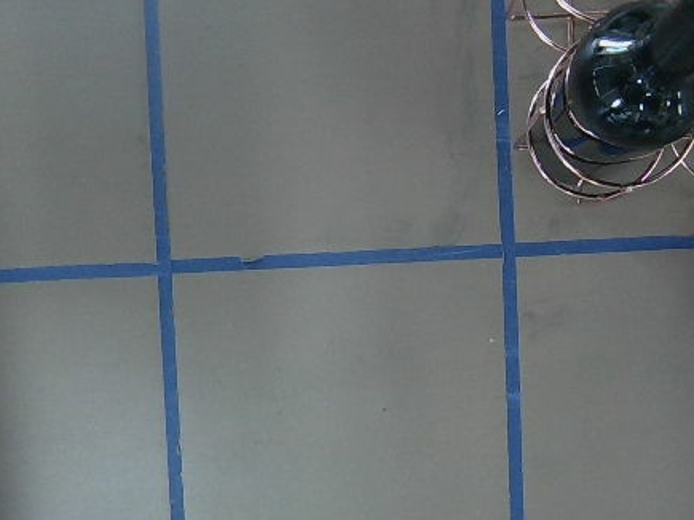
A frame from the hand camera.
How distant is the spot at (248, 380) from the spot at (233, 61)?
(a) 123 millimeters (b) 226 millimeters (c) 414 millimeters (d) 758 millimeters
b
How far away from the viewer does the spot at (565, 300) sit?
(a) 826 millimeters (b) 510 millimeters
b
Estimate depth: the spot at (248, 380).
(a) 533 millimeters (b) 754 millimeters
a
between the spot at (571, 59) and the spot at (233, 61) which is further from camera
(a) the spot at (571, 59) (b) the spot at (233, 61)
b
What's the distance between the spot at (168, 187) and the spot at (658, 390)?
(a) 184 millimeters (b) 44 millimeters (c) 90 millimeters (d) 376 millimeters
d
